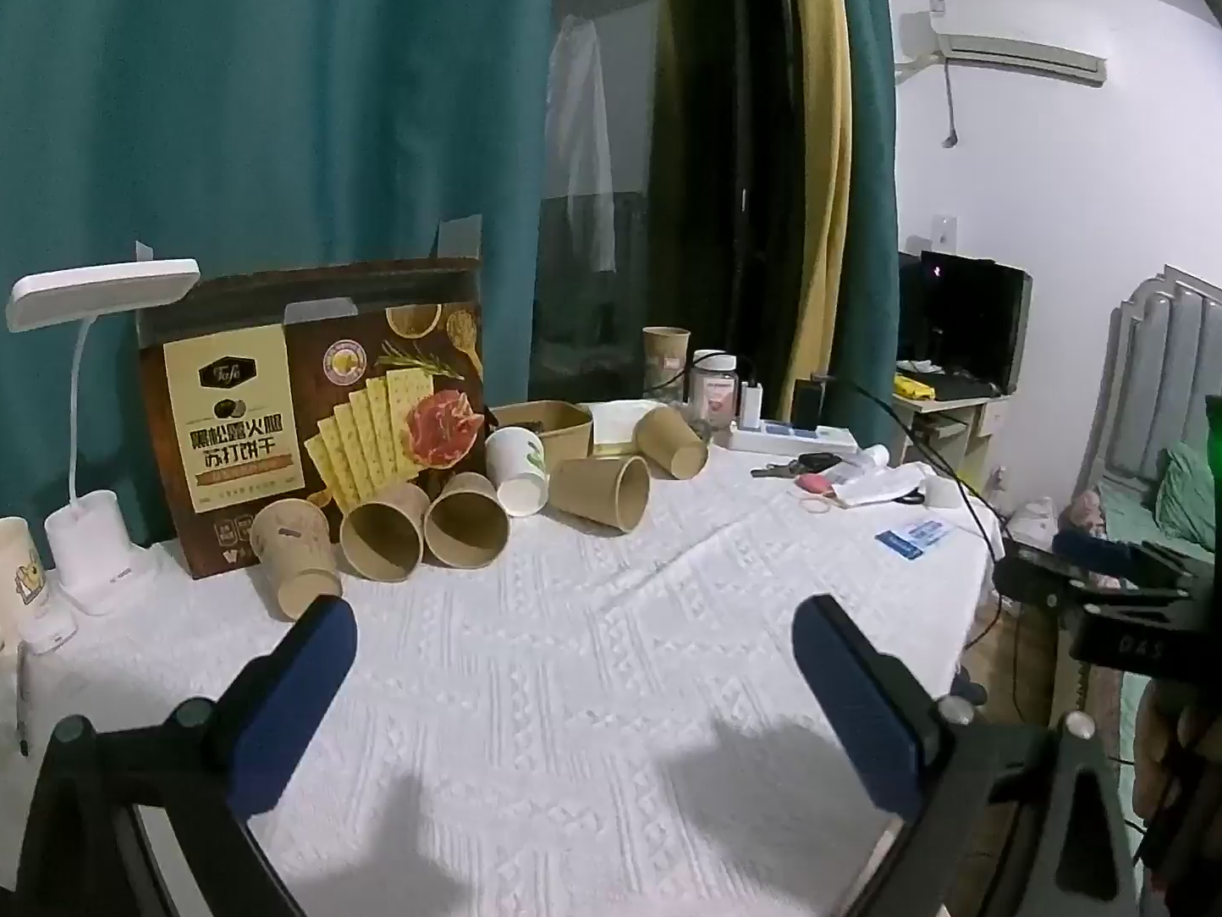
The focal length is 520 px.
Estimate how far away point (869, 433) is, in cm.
109.1
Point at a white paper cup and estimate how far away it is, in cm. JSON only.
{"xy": [514, 453], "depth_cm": 54.2}
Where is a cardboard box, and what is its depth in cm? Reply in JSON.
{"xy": [270, 377], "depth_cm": 38.6}
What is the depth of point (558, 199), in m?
1.48
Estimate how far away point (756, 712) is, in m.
0.29
